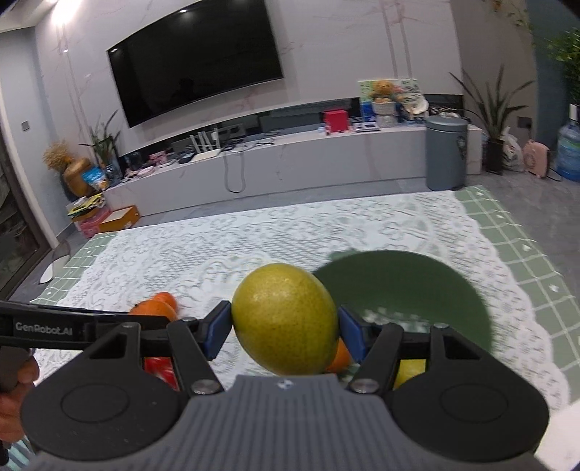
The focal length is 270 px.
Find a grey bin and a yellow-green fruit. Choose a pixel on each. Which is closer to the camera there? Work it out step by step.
Grey bin: at (446, 155), depth ≈ 118.9 cm
Yellow-green fruit: at (285, 322), depth ≈ 11.6 cm
Depths: 11.6 < 118.9
Answer: yellow-green fruit
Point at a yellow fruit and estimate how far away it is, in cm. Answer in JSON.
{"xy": [412, 369], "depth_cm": 18.0}
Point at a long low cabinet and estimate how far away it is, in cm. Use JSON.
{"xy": [290, 159], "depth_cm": 157.3}
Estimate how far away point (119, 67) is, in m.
1.412
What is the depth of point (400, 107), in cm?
145.7
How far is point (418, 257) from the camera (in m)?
0.265
